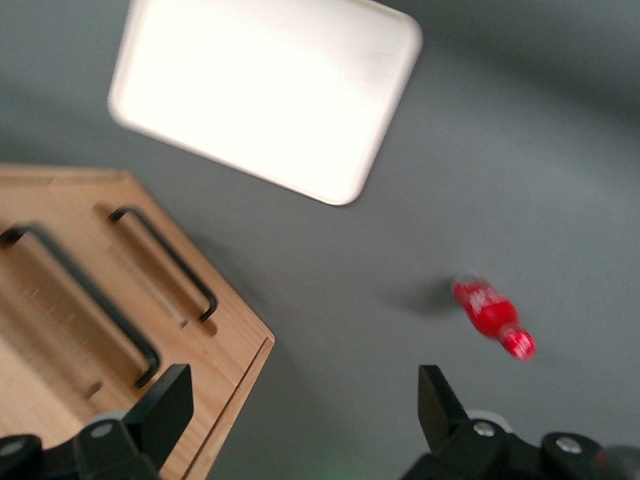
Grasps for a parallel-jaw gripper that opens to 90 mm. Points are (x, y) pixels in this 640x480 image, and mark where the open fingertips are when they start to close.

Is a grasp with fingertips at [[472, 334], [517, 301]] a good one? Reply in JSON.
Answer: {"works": false, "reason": "misses"}

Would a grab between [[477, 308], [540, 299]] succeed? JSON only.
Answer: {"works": false, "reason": "misses"}

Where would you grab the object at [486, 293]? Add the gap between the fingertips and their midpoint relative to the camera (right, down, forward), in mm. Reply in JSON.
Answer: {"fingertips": [[477, 344], [541, 318]], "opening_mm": 76, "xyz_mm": [208, 102, 431]}

